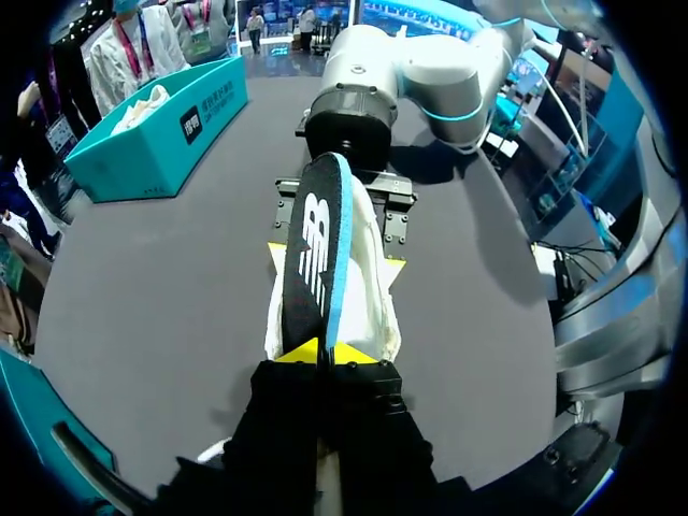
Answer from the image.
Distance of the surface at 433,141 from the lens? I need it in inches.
It's about 16.5 inches away.

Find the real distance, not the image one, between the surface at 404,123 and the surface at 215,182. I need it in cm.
Roughly 42.4 centimetres in a straight line.

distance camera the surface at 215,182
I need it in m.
Estimated at 0.306 metres.

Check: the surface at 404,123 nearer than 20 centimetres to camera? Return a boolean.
false

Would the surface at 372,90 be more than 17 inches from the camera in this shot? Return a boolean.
false

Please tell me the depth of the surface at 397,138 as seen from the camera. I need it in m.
Looks like 0.404 metres.

